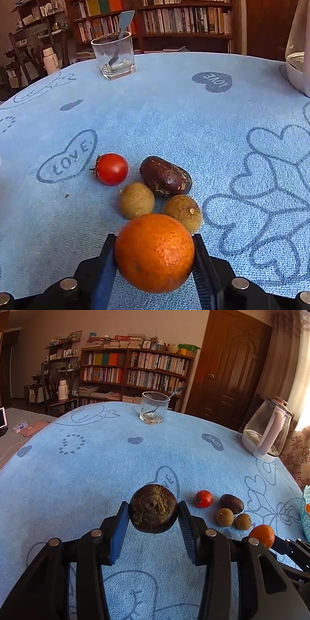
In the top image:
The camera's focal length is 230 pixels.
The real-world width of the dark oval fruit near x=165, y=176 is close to 1.0 inches.
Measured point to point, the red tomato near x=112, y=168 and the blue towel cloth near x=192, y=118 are 4.6 inches apart.
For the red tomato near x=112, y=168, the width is 1.1 inches.
